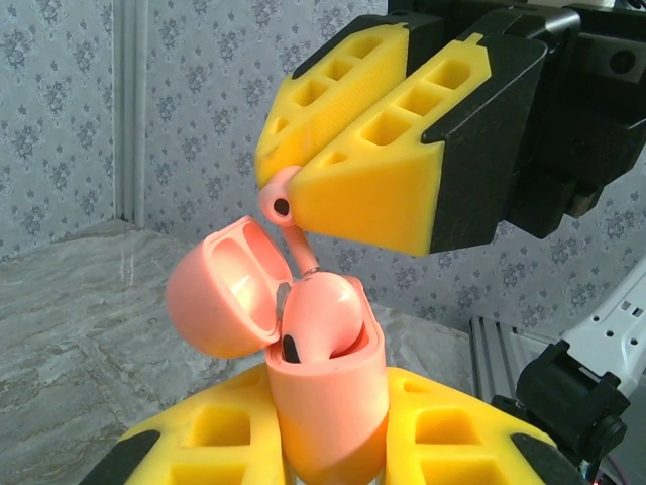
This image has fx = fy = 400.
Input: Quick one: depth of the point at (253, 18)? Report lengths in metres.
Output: approximately 0.61 m
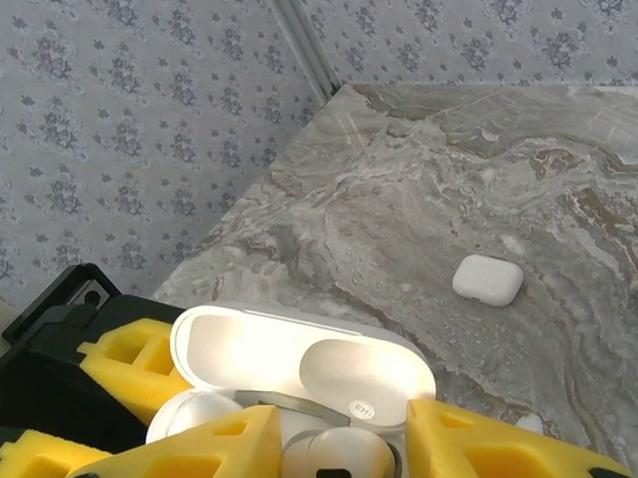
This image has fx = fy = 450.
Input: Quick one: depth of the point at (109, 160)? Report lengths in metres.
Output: approximately 0.65 m
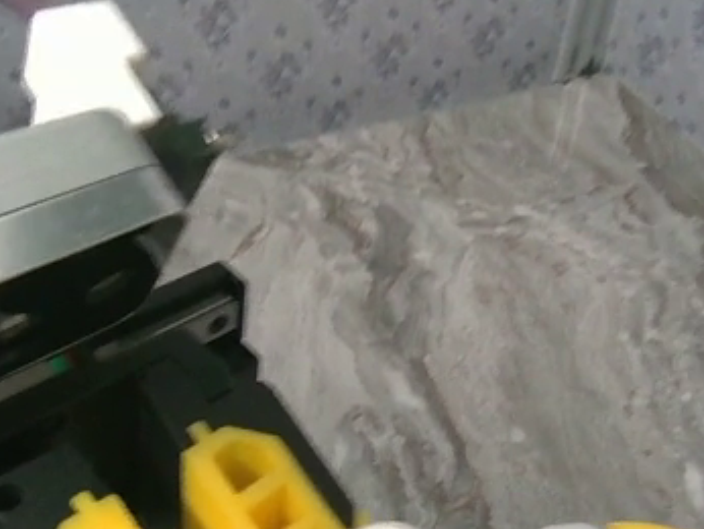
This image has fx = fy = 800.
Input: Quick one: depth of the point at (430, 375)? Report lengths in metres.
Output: approximately 0.55 m
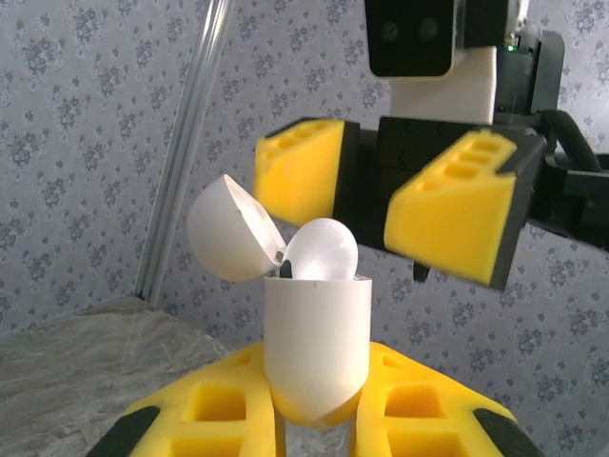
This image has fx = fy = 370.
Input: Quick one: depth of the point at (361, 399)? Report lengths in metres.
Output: approximately 0.07 m
